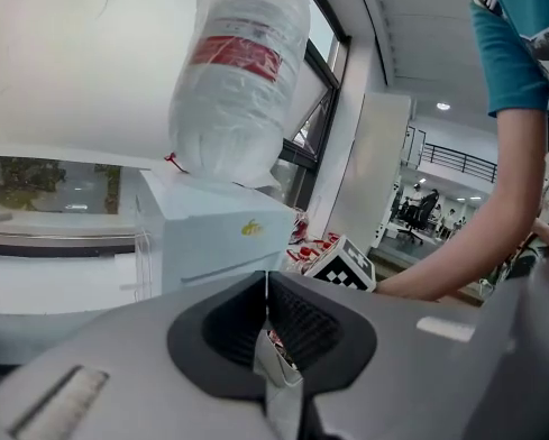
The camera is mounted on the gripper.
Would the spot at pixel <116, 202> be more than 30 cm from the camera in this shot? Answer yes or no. Yes.
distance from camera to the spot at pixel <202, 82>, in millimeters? 197 mm.
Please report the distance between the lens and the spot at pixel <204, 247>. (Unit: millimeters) 230 mm.
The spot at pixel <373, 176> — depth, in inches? 50.8 in.
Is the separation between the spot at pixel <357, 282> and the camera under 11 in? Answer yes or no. Yes.
